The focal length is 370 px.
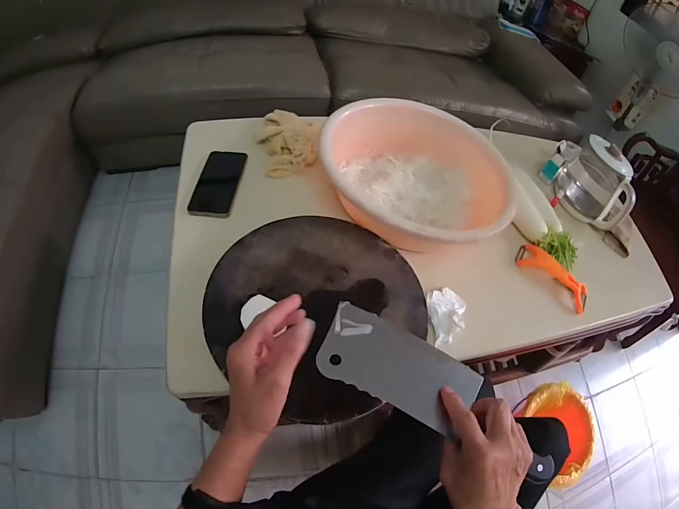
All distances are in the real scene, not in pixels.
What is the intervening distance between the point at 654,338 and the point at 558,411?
46.62 inches

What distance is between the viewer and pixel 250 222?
1.942 ft

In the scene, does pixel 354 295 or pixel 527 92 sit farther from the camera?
pixel 527 92

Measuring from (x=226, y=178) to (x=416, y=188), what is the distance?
1.180 ft

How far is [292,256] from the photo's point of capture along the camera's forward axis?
0.537 meters

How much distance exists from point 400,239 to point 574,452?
0.727 meters

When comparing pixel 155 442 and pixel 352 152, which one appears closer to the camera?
pixel 352 152

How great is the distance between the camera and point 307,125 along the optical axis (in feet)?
2.405

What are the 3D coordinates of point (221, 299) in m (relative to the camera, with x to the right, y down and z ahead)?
(-0.161, 0.060, 0.488)

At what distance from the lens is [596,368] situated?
3.710ft

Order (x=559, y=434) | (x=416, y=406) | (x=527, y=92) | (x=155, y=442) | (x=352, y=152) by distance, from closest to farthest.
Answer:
(x=416, y=406) → (x=559, y=434) → (x=352, y=152) → (x=155, y=442) → (x=527, y=92)

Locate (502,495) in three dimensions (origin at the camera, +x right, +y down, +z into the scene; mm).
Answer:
(143, 208, 249)

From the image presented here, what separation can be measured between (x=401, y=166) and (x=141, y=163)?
938mm

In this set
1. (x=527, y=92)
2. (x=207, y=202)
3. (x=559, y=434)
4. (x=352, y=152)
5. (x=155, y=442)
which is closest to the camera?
(x=559, y=434)

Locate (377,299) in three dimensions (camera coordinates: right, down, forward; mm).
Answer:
(54, 64, 524)

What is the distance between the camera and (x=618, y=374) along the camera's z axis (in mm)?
1123

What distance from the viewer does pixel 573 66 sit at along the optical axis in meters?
1.633

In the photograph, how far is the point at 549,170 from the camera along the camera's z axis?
856mm

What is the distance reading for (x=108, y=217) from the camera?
115.0cm

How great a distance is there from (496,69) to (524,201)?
949mm

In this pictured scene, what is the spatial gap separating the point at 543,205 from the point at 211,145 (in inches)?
27.97

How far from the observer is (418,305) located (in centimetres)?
52.6

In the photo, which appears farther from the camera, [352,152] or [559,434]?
[352,152]
